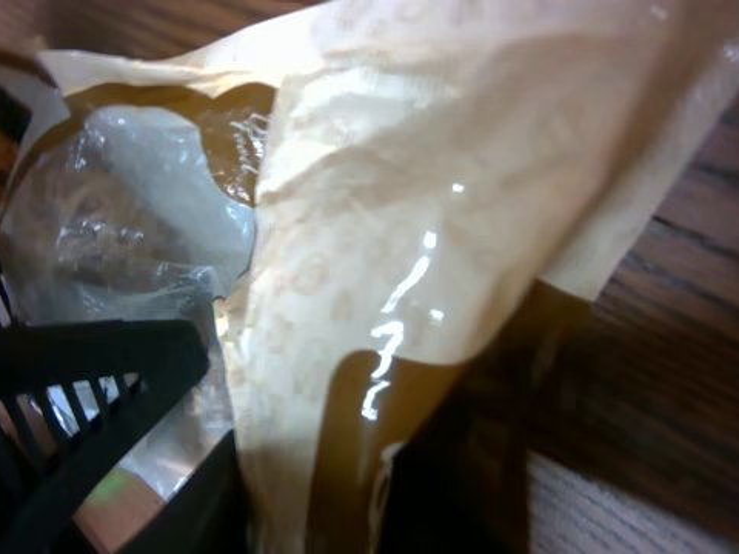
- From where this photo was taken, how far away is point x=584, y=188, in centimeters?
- around 7.3 cm
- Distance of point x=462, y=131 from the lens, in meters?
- around 0.075 m
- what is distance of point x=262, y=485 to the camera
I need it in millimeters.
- around 81 mm
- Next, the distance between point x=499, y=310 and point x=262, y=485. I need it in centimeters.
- around 4.8 cm
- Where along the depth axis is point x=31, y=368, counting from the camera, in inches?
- around 3.4 in
